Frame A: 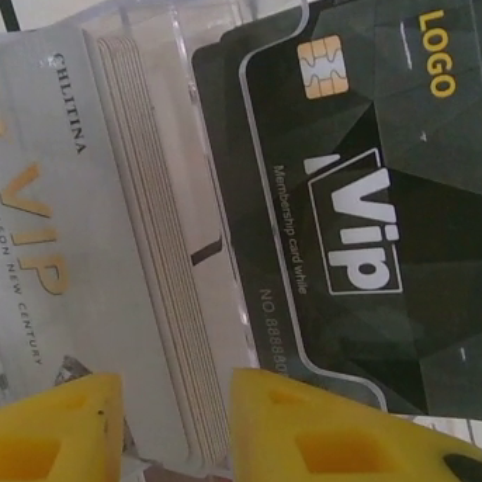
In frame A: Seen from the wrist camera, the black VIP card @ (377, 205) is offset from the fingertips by 1.3 in to the right.
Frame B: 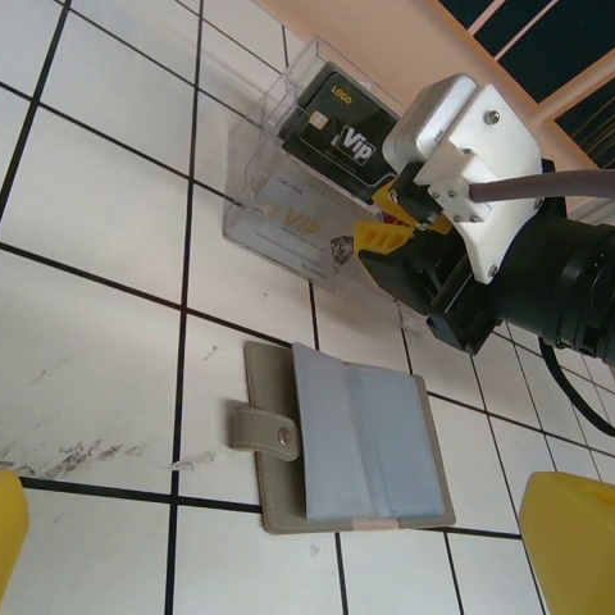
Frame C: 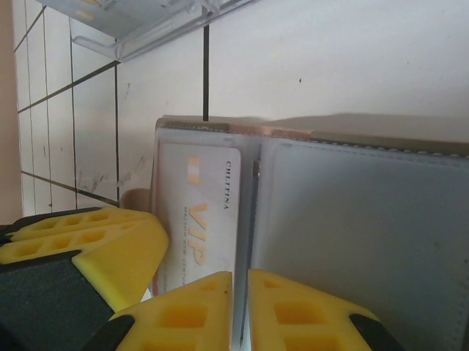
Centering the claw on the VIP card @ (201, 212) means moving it 0.6 in to the left and 0.2 in up.
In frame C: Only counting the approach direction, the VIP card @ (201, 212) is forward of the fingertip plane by 1.3 in.
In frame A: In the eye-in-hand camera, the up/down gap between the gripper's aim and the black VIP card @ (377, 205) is 1.2 in up.
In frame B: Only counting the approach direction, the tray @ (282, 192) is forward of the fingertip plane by 9.3 in.
